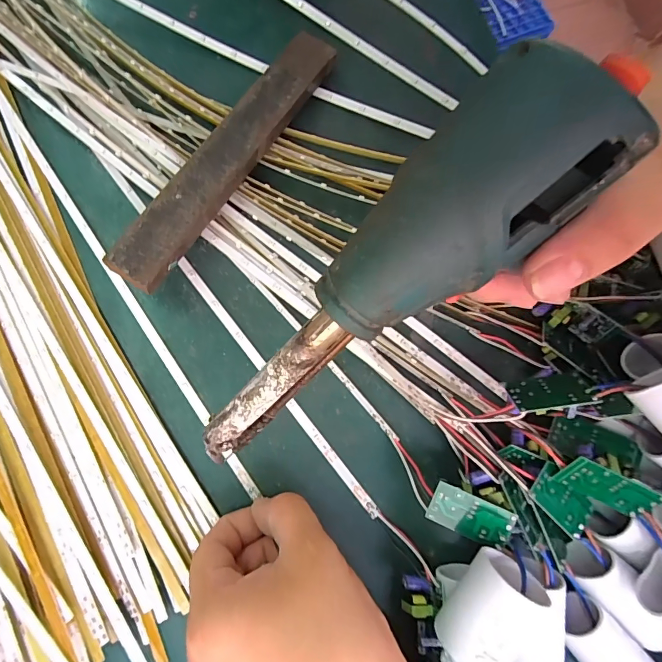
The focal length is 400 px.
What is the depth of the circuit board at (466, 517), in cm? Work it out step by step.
Edges: (431, 498), (511, 535)
Real span ≈ 4.2 cm
Span in pixels = √((511 − 431)² + (535 − 498)²) = 88 px
Depth = focal length × real span ÷ span in pixels = 400 × 4.2 ÷ 88 = 19.1 cm
